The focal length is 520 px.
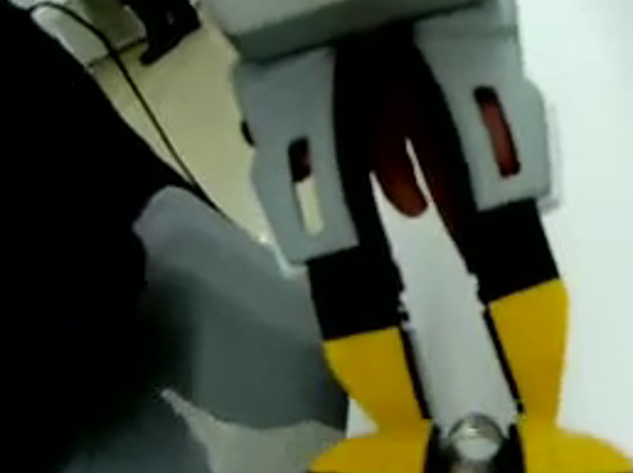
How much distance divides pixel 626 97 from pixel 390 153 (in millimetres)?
323

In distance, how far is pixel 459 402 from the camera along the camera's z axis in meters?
0.294

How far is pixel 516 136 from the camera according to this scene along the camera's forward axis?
0.123m

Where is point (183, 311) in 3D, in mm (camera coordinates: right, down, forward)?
(-82, 45, 305)

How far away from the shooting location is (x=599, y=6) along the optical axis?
1.490 ft

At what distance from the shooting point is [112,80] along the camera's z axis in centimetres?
329.7

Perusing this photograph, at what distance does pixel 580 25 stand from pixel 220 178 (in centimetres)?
165.6

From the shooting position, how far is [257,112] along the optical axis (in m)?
0.144

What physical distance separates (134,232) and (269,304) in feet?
0.332

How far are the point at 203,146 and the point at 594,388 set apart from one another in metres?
2.074

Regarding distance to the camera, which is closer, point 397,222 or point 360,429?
point 360,429

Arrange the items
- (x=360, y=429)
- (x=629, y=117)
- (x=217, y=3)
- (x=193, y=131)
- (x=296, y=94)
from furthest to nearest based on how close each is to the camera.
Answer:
(x=193, y=131), (x=629, y=117), (x=360, y=429), (x=296, y=94), (x=217, y=3)

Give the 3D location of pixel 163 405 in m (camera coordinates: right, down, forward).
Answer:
(-0.093, 0.096, 0.280)

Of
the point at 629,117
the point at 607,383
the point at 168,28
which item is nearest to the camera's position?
the point at 607,383

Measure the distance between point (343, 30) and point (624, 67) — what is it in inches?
15.10

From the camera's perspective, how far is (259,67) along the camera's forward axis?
14.4 centimetres

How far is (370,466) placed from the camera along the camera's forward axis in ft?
0.290

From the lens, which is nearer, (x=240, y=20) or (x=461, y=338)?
(x=240, y=20)

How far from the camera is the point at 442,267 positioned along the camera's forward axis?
0.357m

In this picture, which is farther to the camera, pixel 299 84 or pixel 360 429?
pixel 360 429

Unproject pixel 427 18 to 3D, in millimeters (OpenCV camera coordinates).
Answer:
(28, -59, 130)

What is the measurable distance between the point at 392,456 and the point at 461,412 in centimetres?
22.0

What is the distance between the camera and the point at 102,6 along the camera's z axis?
3.190 m
